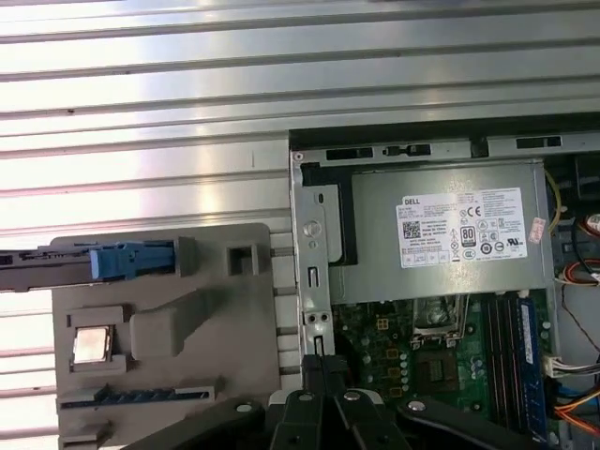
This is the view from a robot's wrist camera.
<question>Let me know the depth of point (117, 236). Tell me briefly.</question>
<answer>Depth: 372 millimetres.</answer>
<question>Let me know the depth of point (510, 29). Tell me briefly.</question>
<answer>Depth: 396 millimetres.</answer>
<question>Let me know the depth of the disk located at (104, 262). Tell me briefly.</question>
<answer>Depth: 213 millimetres.</answer>
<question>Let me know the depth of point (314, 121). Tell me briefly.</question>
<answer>Depth: 385 millimetres.</answer>
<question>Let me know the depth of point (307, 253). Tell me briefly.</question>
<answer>Depth: 206 millimetres.</answer>
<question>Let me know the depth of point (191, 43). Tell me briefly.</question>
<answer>Depth: 385 millimetres.</answer>
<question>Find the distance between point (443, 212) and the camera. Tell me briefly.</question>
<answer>Estimated at 222 millimetres.</answer>
